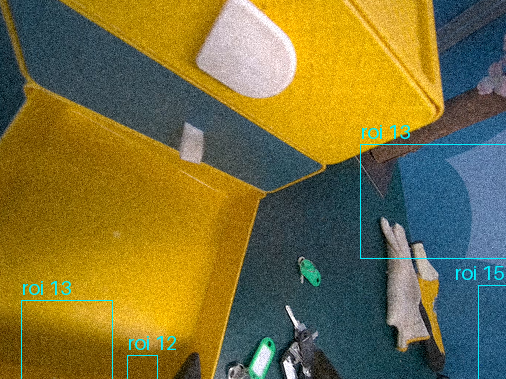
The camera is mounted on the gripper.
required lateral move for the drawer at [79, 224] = left
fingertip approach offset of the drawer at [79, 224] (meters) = 0.118
